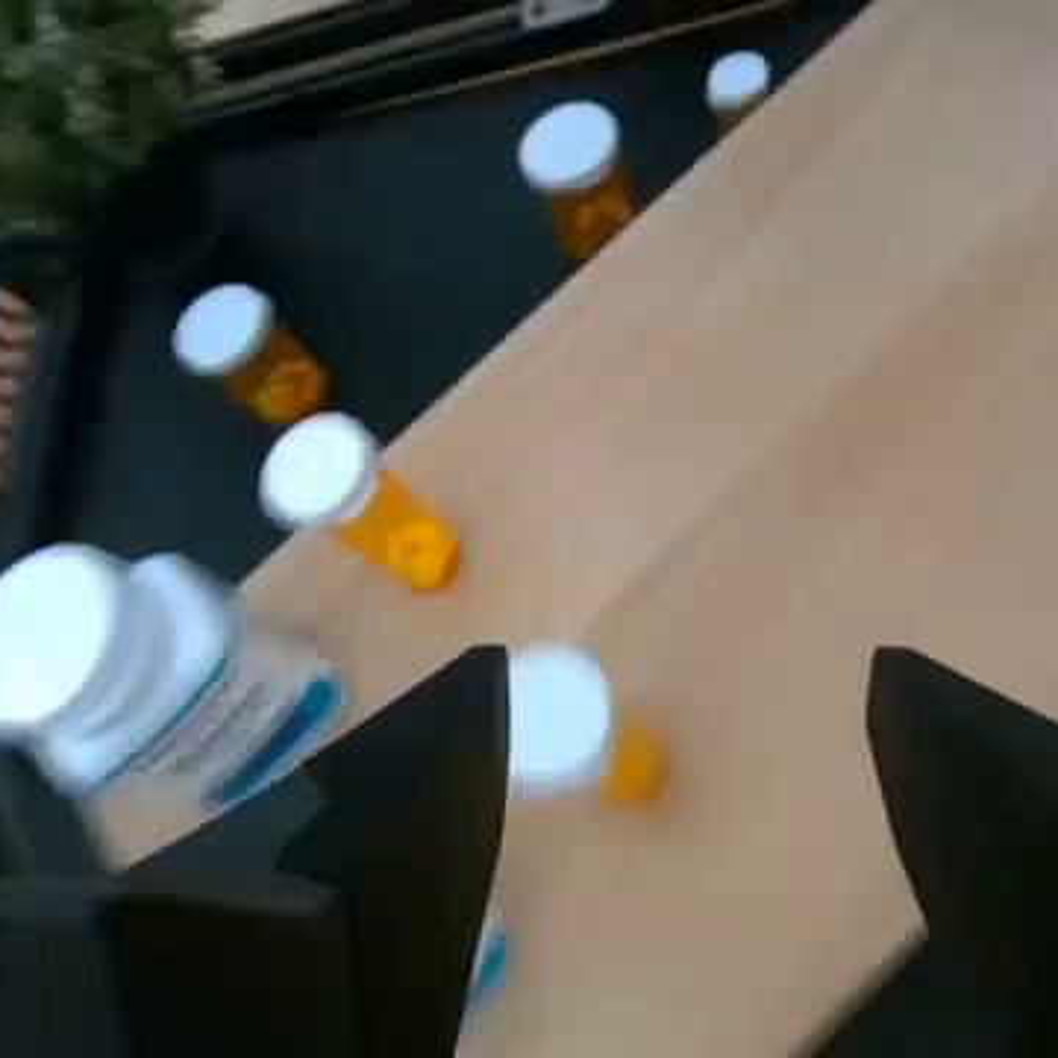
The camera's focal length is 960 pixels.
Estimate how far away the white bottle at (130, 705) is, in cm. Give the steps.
True size: about 5.5 cm
Opposite edges: (79, 796), (206, 574)
Size in the image = sqrt((206 - 79)^2 + (796 - 574)^2) = 256 px
Depth = focal length * true size / size in the image = 960 * 5.5 / 256 = 20.6 cm
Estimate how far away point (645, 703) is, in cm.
23.6
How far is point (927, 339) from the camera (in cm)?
25.3
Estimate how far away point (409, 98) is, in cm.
56.1
